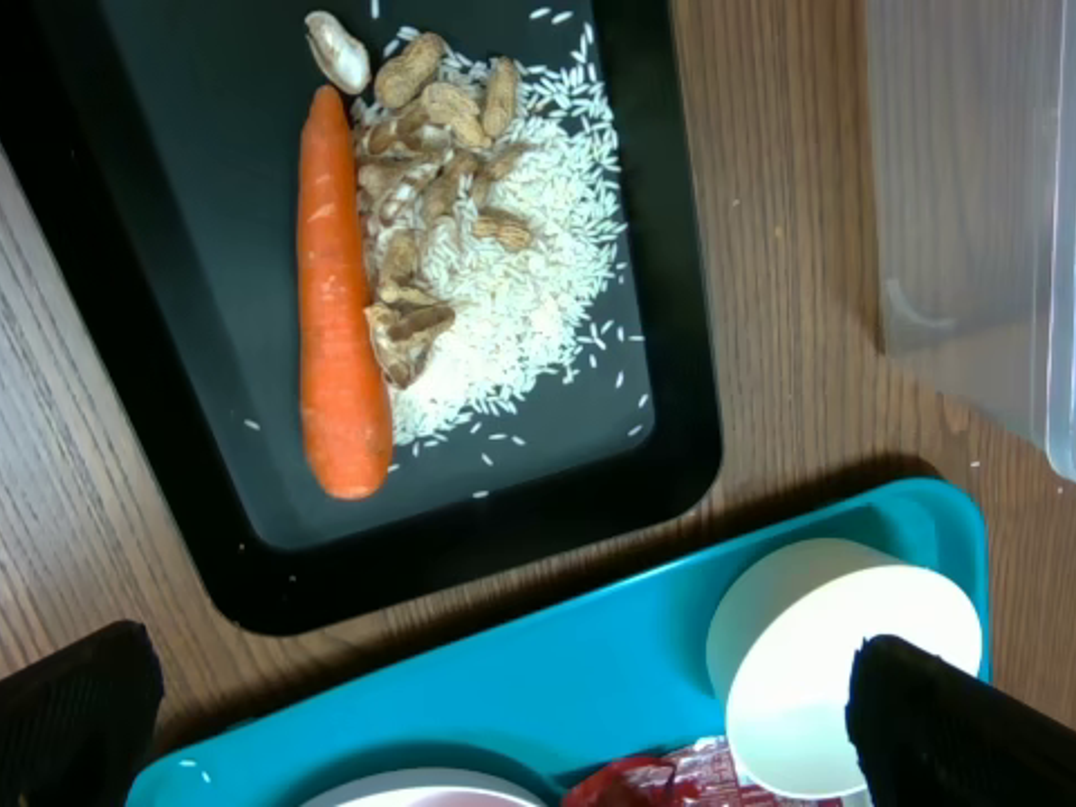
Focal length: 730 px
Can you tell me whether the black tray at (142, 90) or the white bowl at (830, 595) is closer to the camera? black tray
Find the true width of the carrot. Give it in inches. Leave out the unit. 0.9
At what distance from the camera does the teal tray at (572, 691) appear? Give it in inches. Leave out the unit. 13.5
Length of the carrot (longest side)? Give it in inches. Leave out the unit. 5.2
